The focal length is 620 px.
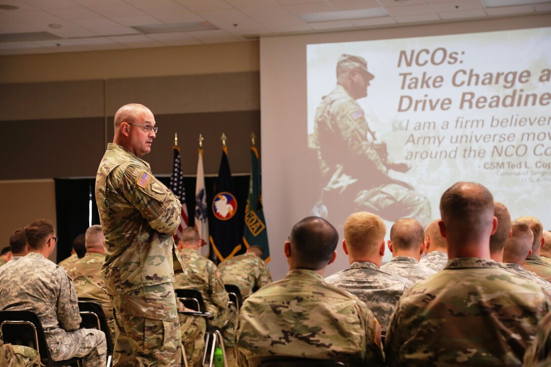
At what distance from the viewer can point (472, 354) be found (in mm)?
1801

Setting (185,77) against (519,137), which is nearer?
(519,137)

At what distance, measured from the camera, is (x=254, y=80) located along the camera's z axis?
937 cm

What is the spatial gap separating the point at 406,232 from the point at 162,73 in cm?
683

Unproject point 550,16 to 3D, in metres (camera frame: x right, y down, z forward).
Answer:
(3.54, -2.15, 7.99)

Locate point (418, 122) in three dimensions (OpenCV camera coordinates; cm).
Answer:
(192, -82, 838)

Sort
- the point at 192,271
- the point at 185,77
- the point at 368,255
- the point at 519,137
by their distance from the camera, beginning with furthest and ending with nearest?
the point at 185,77 → the point at 519,137 → the point at 192,271 → the point at 368,255

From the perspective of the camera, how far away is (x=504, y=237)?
8.64ft

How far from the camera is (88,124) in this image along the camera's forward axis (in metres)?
9.88

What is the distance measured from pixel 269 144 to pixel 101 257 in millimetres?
4384

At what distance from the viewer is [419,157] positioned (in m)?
8.33

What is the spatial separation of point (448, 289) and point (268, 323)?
23.9 inches

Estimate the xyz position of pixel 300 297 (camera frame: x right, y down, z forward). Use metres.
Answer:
(0.08, 0.38, 2.10)

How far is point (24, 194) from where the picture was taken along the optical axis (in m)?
10.0

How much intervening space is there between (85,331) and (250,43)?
240 inches

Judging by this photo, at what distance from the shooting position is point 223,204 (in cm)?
899

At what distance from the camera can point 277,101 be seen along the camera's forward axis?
29.3 ft

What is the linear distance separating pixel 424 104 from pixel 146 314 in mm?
6229

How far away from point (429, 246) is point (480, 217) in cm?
234

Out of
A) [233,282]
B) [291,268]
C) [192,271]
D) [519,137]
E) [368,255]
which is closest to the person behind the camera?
[291,268]

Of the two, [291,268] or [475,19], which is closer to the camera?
[291,268]

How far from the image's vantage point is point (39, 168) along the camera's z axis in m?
10.0
